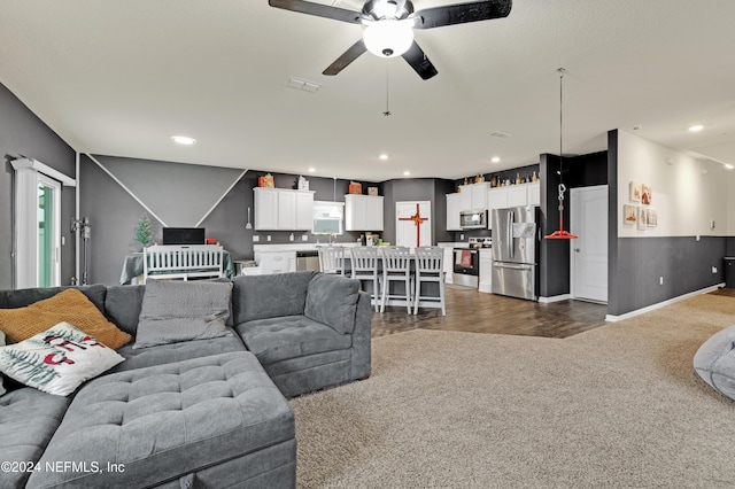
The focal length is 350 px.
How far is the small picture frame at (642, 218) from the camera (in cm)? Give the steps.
Opposite edges: (642, 206), (641, 230)
Real size: about 34.8 cm
Size in pixels = sqrt((642 - 641)^2 + (230 - 206)^2) = 24 px
Depth = focal length * real size / size in pixels = 350 * 34.8 / 24 = 507.5 cm
